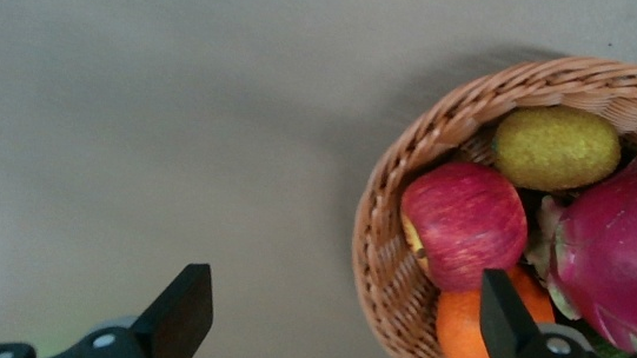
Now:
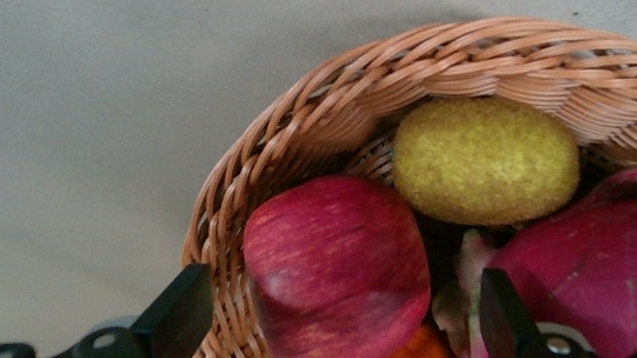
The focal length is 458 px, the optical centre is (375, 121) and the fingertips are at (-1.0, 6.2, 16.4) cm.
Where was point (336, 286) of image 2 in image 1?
[476, 226]
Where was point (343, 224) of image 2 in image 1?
[474, 189]
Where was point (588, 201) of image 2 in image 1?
[627, 171]
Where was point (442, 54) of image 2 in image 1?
[530, 82]
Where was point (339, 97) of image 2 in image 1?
[466, 112]
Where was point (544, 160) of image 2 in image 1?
[598, 145]
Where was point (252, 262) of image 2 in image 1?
[420, 215]
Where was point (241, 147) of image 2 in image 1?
[400, 146]
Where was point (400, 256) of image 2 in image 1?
[510, 208]
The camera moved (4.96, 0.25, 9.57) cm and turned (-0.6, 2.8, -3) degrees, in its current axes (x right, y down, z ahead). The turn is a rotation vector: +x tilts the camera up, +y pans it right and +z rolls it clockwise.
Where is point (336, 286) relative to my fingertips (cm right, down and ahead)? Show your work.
Match in image 1: (476, 226)
Lens distortion: small
Corrected for the turn = (476, 226) rotated by (0.6, -2.8, 3) degrees = (447, 225)
Shift in x = 447 − 336 = 111 px
Pixels from centre = 447 − 375 = 72 px
Depth = (focal length × move right − pixels from centre × move ahead) ÷ shift = (458 × 4.96 − 72 × 9.57) ÷ 111 = (2271.68 − 689.04) ÷ 111 = 1582.64 ÷ 111 = 14.3 cm
Right of the camera = (x − centre x) × depth ÷ focal length = (336 − 375) × 14.3 ÷ 458 = -1.2 cm
Down from the camera = (y − centre y) × depth ÷ focal length = (286 − 121) × 14.3 ÷ 458 = 5.2 cm
Offset = (right, down, depth) − fingertips = (-1.2, 5.2, 14.3) − (-1.0, 6.2, 16.4) = (-0.2, -1.0, -2.1) cm
Between the fingers? maybe
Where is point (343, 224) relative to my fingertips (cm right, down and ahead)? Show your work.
Match in image 1: (474, 189)
Lens distortion: small
Corrected for the turn = (474, 189) rotated by (0.6, -2.8, 3) degrees = (447, 188)
Shift in x = 447 − 343 = 104 px
Pixels from centre = 447 − 375 = 72 px
Depth = (focal length × move right − pixels from centre × move ahead) ÷ shift = (458 × 4.96 − 72 × 9.57) ÷ 104 = (2271.68 − 689.04) ÷ 104 = 1582.64 ÷ 104 = 15.2 cm
Right of the camera = (x − centre x) × depth ÷ focal length = (343 − 375) × 15.2 ÷ 458 = -1.1 cm
Down from the camera = (y − centre y) × depth ÷ focal length = (224 − 121) × 15.2 ÷ 458 = 3.4 cm
Offset = (right, down, depth) − fingertips = (-1.1, 3.4, 15.2) − (-1.0, 6.2, 16.4) = (-0.1, -2.8, -1.2) cm
Between the fingers? no
